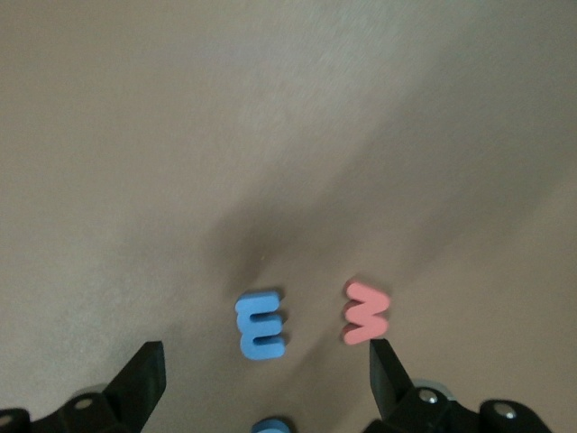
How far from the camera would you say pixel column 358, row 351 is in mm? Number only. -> 207
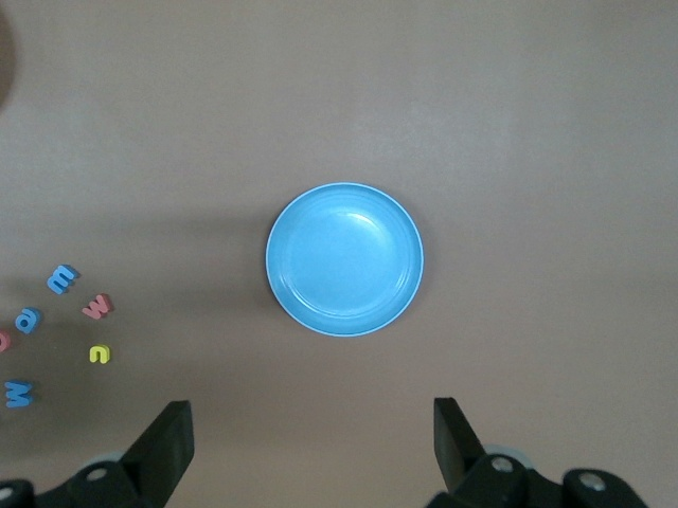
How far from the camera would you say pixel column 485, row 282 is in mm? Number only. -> 544
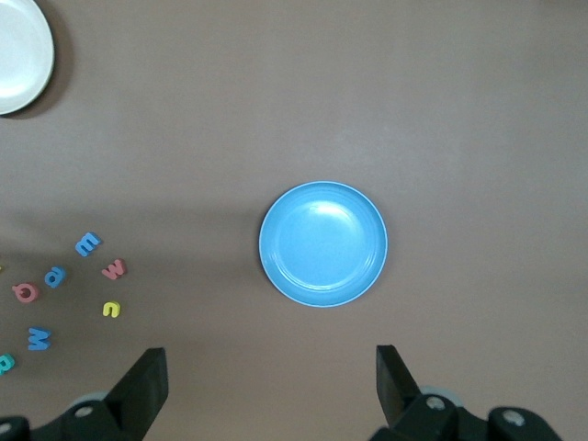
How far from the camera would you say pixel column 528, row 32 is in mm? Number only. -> 536
